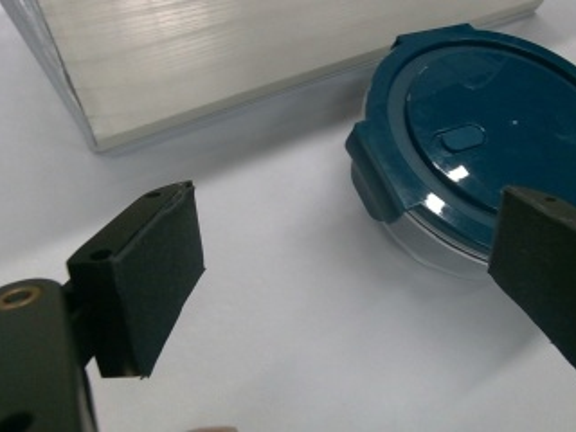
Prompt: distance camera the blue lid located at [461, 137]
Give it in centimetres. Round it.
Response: The depth is 18 centimetres.

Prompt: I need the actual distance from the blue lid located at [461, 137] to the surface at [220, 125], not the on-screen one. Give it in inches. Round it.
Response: About 6 inches.

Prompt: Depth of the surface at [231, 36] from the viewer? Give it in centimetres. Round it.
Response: The depth is 28 centimetres.

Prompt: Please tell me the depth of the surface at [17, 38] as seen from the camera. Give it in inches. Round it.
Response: Somewhere near 11 inches.

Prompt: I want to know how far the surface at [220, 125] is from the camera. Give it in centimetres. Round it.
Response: Depth: 26 centimetres.

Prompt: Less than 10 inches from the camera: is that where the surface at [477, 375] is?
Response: Yes

